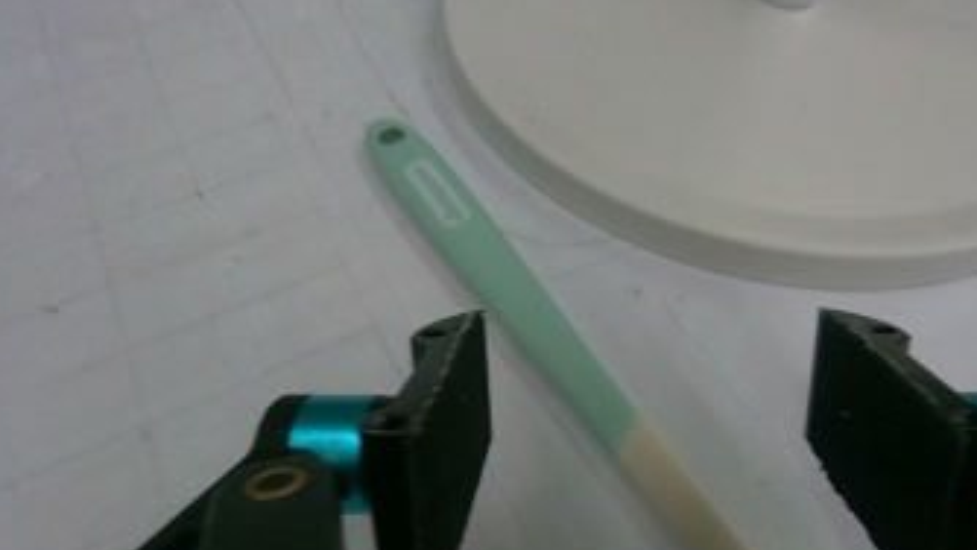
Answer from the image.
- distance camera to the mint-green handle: 16 centimeters.
